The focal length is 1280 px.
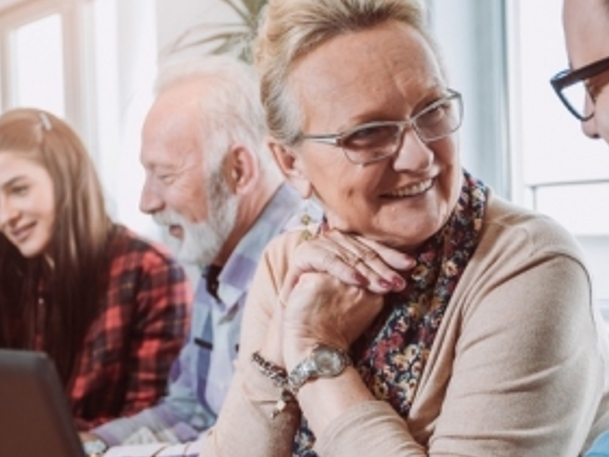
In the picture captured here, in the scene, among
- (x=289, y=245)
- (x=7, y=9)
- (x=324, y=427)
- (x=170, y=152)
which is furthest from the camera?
(x=7, y=9)

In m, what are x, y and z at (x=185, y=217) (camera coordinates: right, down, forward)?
(-0.22, -0.02, 2.37)

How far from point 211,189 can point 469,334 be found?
37.8 inches

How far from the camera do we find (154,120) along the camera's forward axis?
2396mm

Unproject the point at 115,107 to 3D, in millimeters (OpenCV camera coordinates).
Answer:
(-601, -386, 4079)

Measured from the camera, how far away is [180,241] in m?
2.48

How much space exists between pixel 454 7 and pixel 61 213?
100 cm

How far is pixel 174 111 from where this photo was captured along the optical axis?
2376mm

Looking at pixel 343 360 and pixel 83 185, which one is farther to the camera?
pixel 83 185

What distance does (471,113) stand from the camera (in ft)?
9.70

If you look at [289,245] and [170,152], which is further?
[170,152]

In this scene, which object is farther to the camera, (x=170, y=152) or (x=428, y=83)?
(x=170, y=152)

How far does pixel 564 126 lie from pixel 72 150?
3.60 feet

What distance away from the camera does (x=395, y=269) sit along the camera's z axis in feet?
5.14

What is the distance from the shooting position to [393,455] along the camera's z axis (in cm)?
139

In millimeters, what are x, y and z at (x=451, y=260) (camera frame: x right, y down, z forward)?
(178, 40, 1544)

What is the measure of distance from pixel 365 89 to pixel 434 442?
44 cm

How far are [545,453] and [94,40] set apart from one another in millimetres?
3005

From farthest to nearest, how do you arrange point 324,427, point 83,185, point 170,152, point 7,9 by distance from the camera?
point 7,9, point 83,185, point 170,152, point 324,427

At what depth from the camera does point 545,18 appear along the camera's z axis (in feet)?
9.57

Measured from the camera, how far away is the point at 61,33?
13.6 feet

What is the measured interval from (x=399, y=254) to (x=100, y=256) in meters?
1.26

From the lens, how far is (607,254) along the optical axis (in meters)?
2.74
